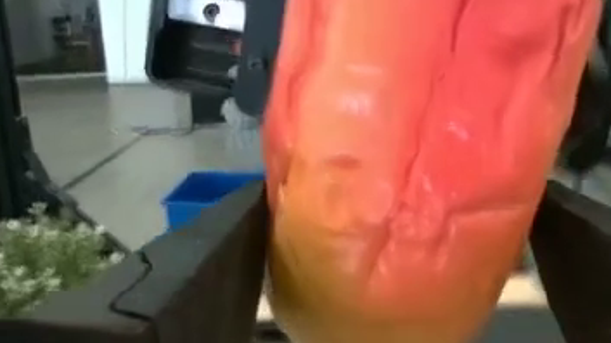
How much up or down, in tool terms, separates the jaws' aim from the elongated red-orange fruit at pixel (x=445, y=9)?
Up: 4.0 centimeters.
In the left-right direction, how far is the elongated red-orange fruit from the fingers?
Right: 0.5 centimeters.
